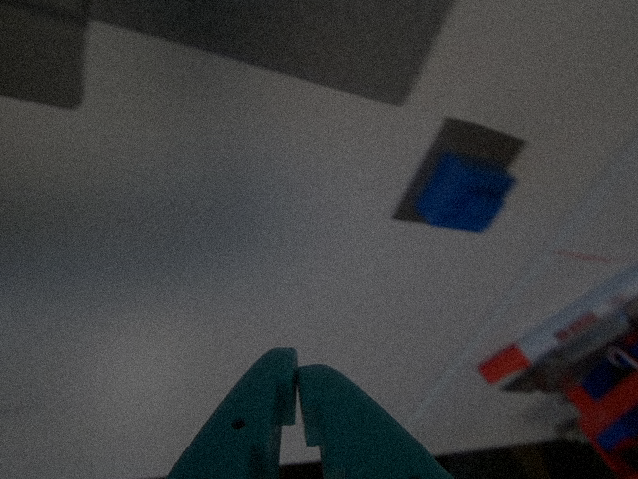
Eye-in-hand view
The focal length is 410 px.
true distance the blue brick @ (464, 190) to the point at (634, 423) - 26 cm.
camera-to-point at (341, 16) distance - 13 cm.
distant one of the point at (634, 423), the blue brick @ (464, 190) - The point at (634, 423).
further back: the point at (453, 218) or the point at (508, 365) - The point at (508, 365).
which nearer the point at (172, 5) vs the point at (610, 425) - The point at (172, 5).
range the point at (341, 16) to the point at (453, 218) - 9 cm.
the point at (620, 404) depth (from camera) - 30 cm.
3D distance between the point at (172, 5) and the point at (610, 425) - 38 cm.
